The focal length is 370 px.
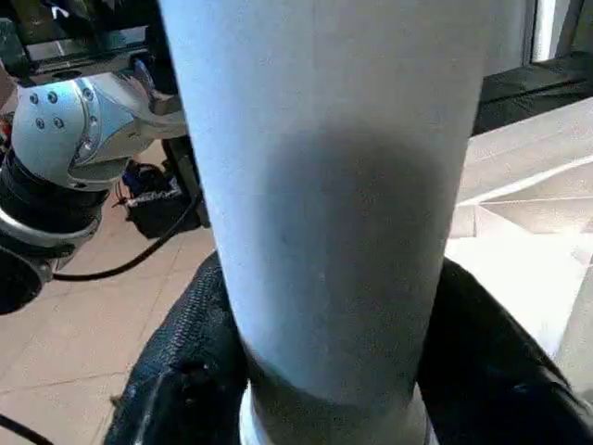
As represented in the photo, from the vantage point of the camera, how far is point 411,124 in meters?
0.045

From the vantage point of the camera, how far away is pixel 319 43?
3.9 centimetres

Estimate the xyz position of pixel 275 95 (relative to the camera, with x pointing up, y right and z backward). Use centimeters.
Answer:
(1.5, -0.2, -4.2)

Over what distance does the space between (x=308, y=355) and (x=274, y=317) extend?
10 mm

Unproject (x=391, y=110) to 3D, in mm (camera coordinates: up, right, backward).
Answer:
(14, 11, -43)

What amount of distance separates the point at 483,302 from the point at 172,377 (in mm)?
63

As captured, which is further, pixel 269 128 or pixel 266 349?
pixel 266 349

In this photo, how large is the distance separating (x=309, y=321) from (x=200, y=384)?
0.022 metres

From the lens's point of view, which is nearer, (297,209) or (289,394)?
(297,209)

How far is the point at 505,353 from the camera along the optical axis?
0.221 ft

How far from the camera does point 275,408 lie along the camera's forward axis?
0.080 metres

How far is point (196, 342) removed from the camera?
0.224ft

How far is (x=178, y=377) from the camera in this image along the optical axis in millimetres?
63

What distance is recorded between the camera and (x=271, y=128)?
4.5 centimetres

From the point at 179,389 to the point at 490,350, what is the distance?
0.057 meters

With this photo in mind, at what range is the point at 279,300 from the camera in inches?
2.35

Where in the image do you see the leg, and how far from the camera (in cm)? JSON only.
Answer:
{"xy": [324, 184], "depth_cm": 4.7}
